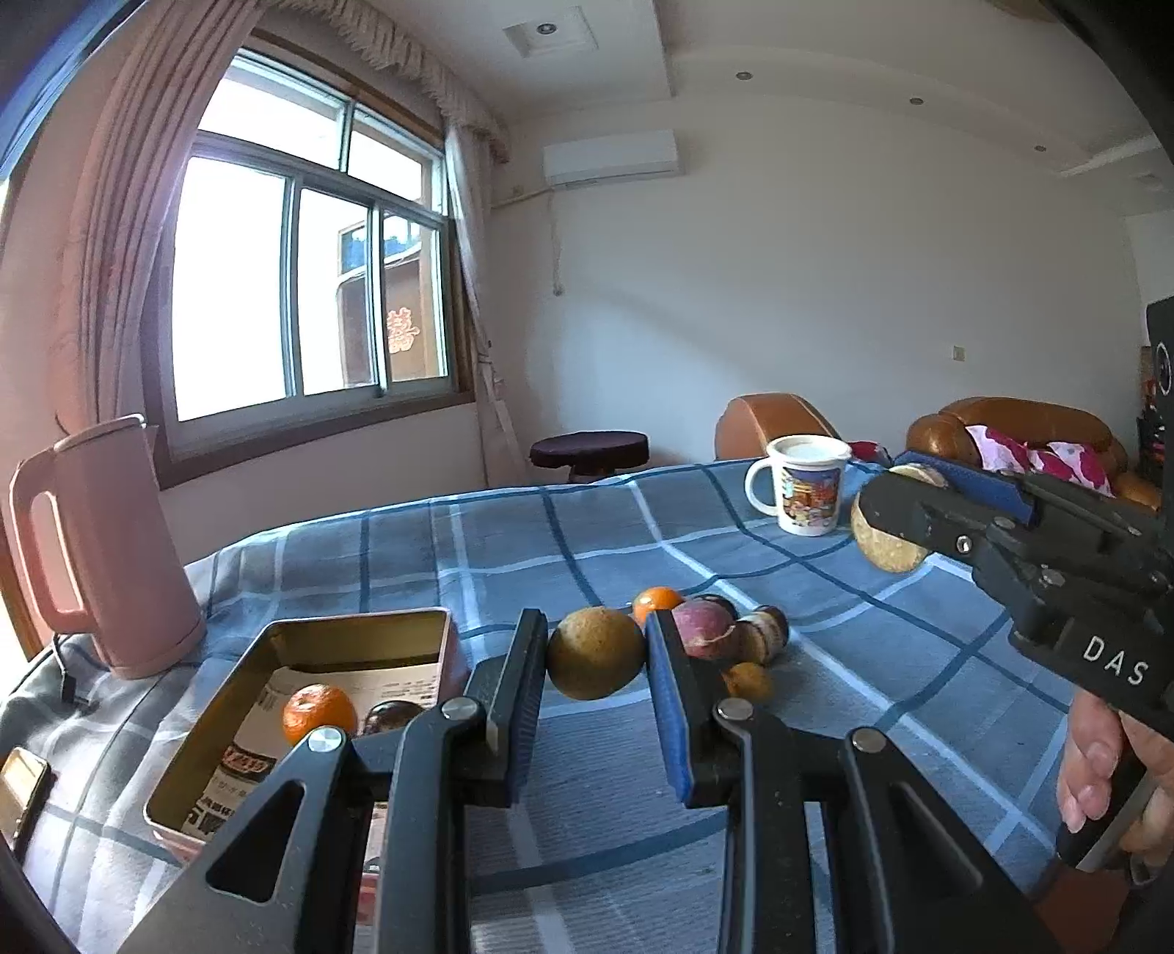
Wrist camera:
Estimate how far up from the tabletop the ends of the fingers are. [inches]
4.5 inches
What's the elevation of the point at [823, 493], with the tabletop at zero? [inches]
2.0 inches
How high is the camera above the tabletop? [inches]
7.4 inches
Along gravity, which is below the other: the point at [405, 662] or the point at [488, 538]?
the point at [405, 662]
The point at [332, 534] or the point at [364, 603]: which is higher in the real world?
the point at [332, 534]
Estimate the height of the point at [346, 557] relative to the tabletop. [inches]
1.1 inches
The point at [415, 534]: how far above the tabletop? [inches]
1.4 inches
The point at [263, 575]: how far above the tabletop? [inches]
0.9 inches
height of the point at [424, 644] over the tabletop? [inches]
0.6 inches
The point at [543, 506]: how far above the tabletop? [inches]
1.6 inches
